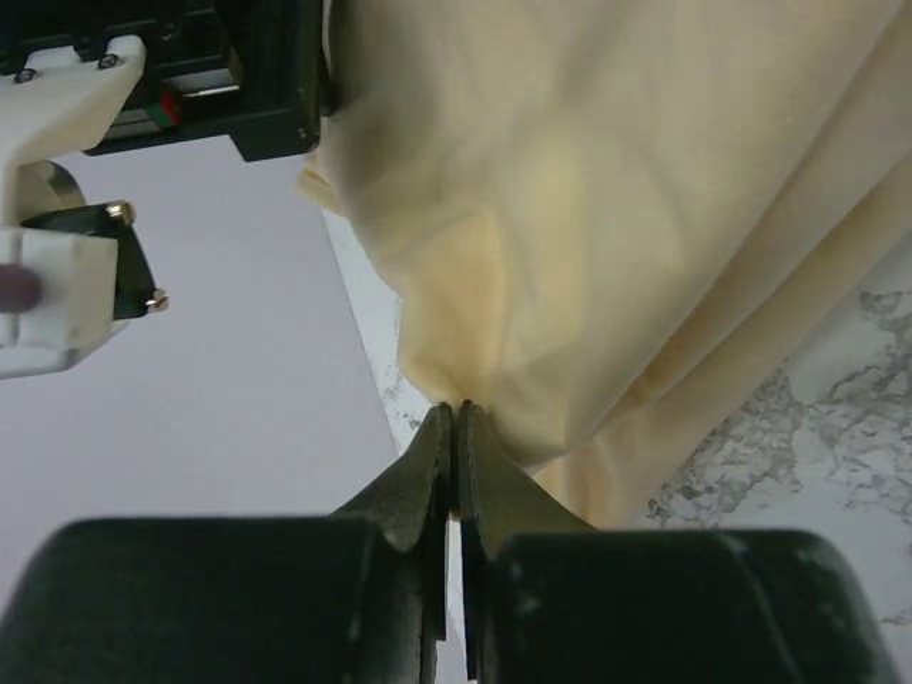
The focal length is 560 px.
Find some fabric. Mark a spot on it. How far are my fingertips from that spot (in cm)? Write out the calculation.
Where the fingertips would meet: at (457, 414), depth: about 14.9 cm
Fabric: at (613, 200), depth: about 13.1 cm
Ahead = object depth - fingertip depth = 13.1 - 14.9 = -1.8 cm
Right of the fingertips: about 3.7 cm
Down from the fingertips: about -5.3 cm
Distance = sqrt(ahead^2 + right^2 + down^2) = sqrt((-1.8)^2 + 3.7^2 + (-5.3)^2) = 6.7 cm
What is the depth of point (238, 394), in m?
0.377
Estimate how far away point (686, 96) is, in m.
0.112
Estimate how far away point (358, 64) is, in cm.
18.9
